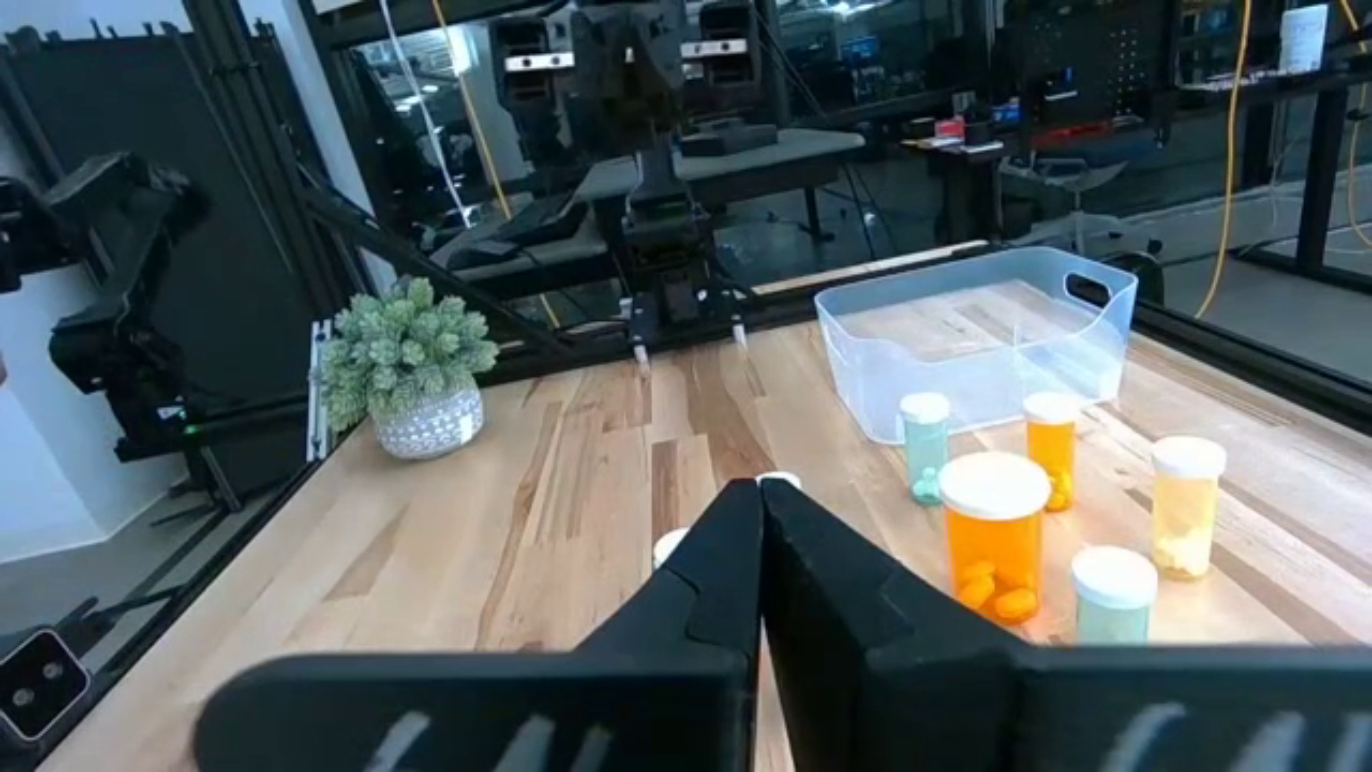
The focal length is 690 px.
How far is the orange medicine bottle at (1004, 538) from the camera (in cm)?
27.8
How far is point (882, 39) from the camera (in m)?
3.283
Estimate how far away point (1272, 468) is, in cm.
35.6
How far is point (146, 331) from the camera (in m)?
0.700
